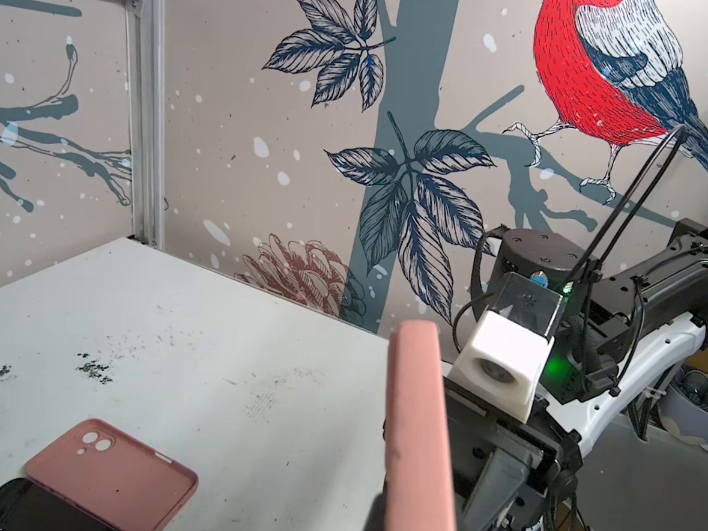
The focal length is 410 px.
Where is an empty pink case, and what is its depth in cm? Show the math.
Location: (113, 477)
Edge pixels: (54, 441), (176, 513)
Size in pixels = sqrt((176 - 54)^2 + (513 - 441)^2) = 142 px
Real size: about 15.4 cm
Distance = focal length * real size / size in pixels = 410 * 15.4 / 142 = 44.5 cm
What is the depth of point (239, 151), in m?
0.735
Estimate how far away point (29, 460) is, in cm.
41.2
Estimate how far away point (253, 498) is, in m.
0.445
